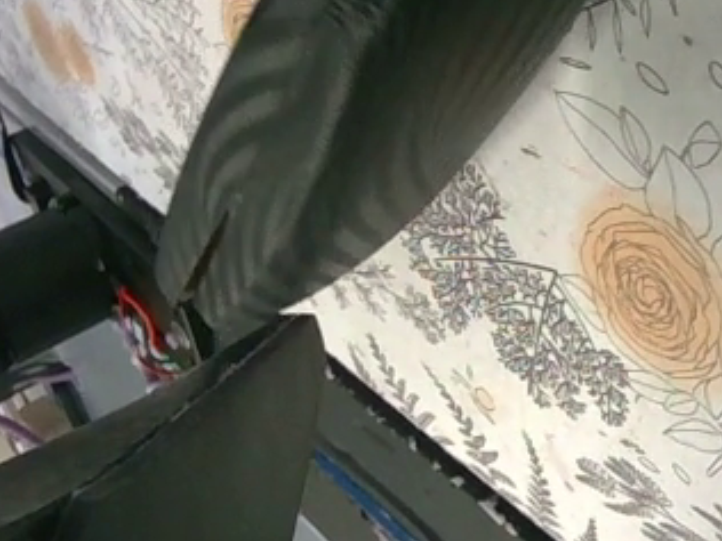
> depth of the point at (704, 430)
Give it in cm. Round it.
That's 20 centimeters.
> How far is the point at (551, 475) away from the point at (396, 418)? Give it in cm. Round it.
Looks like 8 centimeters.
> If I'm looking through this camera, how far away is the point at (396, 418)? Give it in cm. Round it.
I'd estimate 34 centimeters.
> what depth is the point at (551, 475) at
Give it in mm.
I'd say 260 millimeters.
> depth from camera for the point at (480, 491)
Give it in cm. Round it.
Around 30 centimeters.
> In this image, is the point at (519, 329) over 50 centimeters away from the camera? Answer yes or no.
No.
